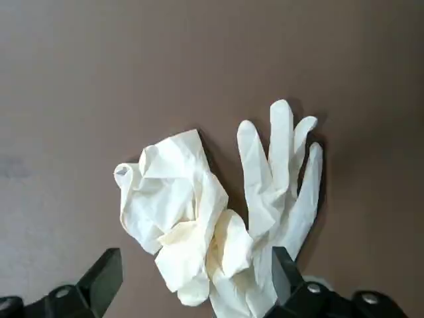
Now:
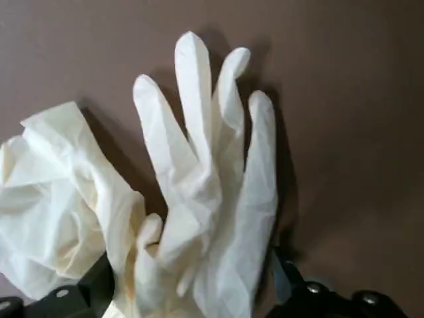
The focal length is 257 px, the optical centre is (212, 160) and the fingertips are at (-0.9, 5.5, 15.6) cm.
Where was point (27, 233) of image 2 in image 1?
[155, 209]
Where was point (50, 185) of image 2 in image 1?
[173, 180]
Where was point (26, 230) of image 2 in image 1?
[154, 207]
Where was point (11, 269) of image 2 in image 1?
[138, 230]
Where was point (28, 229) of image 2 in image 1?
[156, 206]
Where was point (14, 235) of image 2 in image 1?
[146, 208]
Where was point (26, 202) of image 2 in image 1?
[154, 189]
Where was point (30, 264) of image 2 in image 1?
[154, 228]
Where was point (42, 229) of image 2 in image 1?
[163, 208]
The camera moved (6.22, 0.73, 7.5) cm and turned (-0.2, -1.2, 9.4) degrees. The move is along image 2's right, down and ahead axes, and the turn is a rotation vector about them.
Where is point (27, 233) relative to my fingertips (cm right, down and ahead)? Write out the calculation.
Match in image 1: (155, 209)
Lens distortion: small
Without the rotation = (155, 209) rotated by (0.2, 1.2, -9.4) degrees = (169, 216)
Shift in x = 169 - 27 = 142 px
Pixels from centre = 169 - 212 = -43 px
Depth = (focal length · move right - pixels from centre · move ahead) / shift = (257 · 6.22 - (-43) · 7.5) / 142 = (1598.54 - (-322.5)) / 142 = 1921.04 / 142 = 13.5 cm
Right of the camera = (x - centre x) · depth / focal length = (27 - 212) · 13.5 / 257 = -9.7 cm
Down from the camera = (y - centre y) · depth / focal length = (233 - 160) · 13.5 / 257 = 3.8 cm
Offset = (right, down, depth) - fingertips = (-9.7, 3.8, 13.5) - (-0.9, 5.5, 15.6) = (-8.8, -1.7, -2.1) cm
Would closing now pinch that exact spot? no
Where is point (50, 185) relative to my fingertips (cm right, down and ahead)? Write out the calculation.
Match in image 1: (173, 180)
Lens distortion: small
Without the rotation = (173, 180) rotated by (0.2, 1.2, -9.4) degrees = (182, 185)
Shift in x = 182 - 50 = 132 px
Pixels from centre = 182 - 212 = -30 px
Depth = (focal length · move right - pixels from centre · move ahead) / shift = (257 · 6.22 - (-30) · 7.5) / 132 = (1598.54 - (-225)) / 132 = 1823.54 / 132 = 13.8 cm
Right of the camera = (x - centre x) · depth / focal length = (50 - 212) · 13.8 / 257 = -8.7 cm
Down from the camera = (y - centre y) · depth / focal length = (185 - 160) · 13.8 / 257 = 1.3 cm
Offset = (right, down, depth) - fingertips = (-8.7, 1.3, 13.8) - (-0.9, 5.5, 15.6) = (-7.8, -4.2, -1.8) cm
Would closing now pinch that exact spot? no
